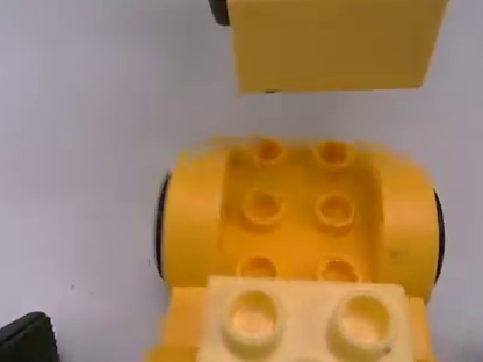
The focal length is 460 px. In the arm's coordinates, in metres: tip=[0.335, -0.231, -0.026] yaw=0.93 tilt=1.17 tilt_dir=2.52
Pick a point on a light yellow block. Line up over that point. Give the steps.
Light yellow block: at (312, 357)
Going straight down, the gripper lands at: (273, 335)
Error right in the picture ≈ 0.007 m
Error up in the picture ≈ -0.013 m
Picture right, in the arm's axes = (cos(yaw), sin(yaw)) = (cos(0.93), sin(0.93)) = (0.598, 0.802)
Picture up, in the arm's axes = (-sin(yaw), cos(yaw)) = (-0.802, 0.598)
Move = error right × picture right + error up × picture up = 0.007 × (0.598, 0.802) + (-0.013) × (-0.802, 0.598) = (0.015, -0.002) m
New position = tip + move = (0.335, -0.231) + (0.015, -0.002) = (0.350, -0.233) m
Length of the move = √(0.015² + (-0.002)²) = 0.015 m
Lined up to begin with (within 0.02 m)? 0.015 < 0.02, so yes
